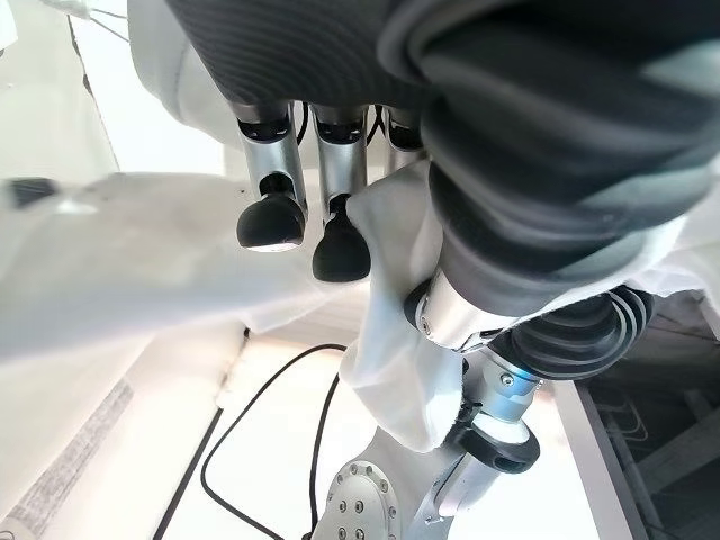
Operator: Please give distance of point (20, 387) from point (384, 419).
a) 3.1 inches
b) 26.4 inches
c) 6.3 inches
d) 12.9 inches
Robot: b
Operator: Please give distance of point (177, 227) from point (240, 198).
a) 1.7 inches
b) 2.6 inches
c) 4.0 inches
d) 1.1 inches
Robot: d
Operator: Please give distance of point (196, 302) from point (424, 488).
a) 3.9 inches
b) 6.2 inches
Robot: b
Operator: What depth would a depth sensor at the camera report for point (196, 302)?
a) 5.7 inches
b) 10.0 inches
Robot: a
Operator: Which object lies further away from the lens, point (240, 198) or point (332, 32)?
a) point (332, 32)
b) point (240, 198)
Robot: b
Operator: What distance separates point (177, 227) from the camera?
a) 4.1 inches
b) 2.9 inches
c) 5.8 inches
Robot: c
